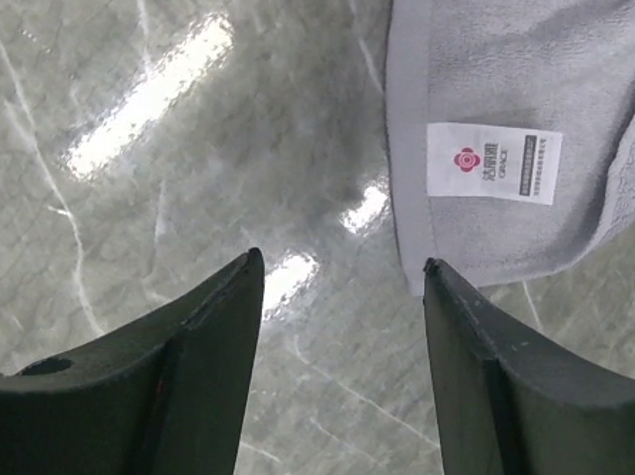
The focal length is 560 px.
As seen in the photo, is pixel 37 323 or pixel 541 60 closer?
pixel 541 60

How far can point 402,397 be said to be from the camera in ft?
0.825

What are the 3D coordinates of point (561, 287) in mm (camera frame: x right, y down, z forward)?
(108, 23, 240)

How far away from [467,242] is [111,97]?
0.147 metres

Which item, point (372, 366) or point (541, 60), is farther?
point (372, 366)

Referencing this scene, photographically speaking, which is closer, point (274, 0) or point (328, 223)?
point (274, 0)

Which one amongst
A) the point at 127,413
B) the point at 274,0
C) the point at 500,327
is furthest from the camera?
the point at 274,0

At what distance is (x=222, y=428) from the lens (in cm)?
11.6

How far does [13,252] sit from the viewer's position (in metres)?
0.216

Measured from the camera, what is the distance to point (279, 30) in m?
0.195

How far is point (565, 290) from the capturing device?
0.788ft

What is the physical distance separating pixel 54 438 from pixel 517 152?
0.188 metres

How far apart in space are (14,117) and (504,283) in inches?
7.85

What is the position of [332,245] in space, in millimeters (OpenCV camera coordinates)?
(6, 3, 224)

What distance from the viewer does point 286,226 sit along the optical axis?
220 mm

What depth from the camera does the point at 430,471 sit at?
0.267m

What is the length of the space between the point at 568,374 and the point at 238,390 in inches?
2.98

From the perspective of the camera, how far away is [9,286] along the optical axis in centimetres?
22.0

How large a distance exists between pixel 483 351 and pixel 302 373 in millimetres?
167

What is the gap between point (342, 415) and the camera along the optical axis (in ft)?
0.827

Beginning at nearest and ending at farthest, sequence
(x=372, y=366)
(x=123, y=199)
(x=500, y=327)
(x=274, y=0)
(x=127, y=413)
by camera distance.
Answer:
(x=127, y=413), (x=500, y=327), (x=274, y=0), (x=123, y=199), (x=372, y=366)

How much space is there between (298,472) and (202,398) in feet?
0.582

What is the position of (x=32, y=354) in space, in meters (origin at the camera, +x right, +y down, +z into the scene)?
(-0.111, 0.046, 0.230)
